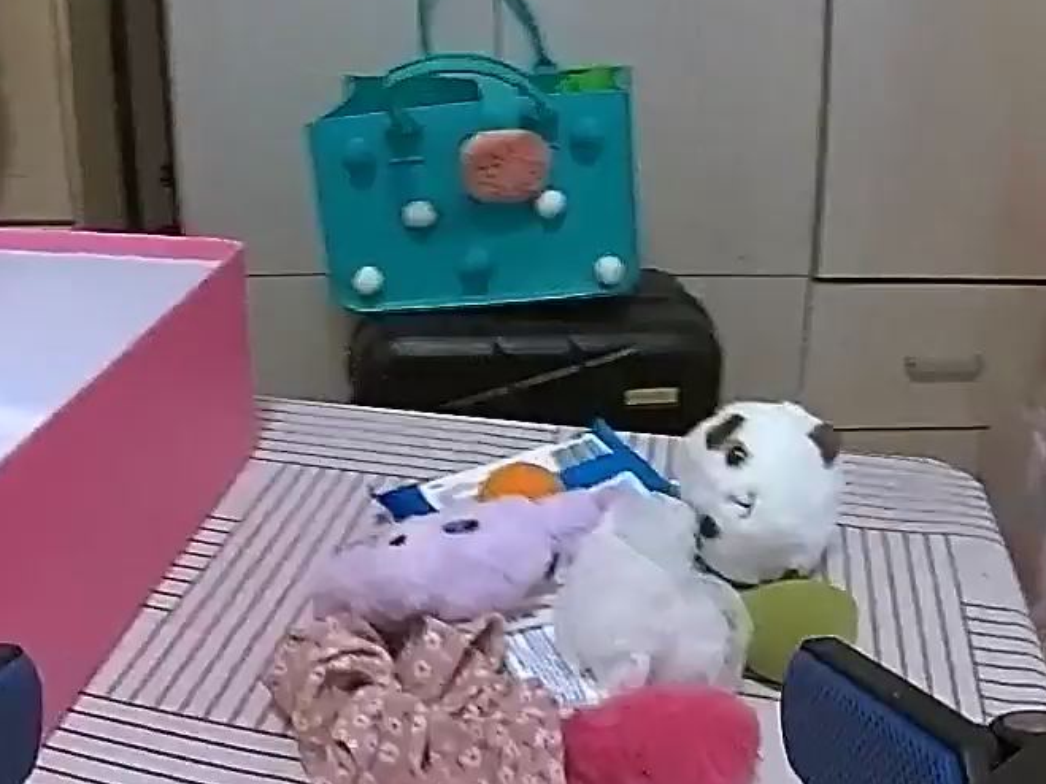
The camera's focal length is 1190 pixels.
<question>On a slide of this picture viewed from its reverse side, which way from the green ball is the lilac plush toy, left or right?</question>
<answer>right</answer>
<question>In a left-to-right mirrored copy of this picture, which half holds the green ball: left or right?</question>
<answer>left</answer>
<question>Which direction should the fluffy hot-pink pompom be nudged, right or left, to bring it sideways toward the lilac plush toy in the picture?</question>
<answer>left</answer>
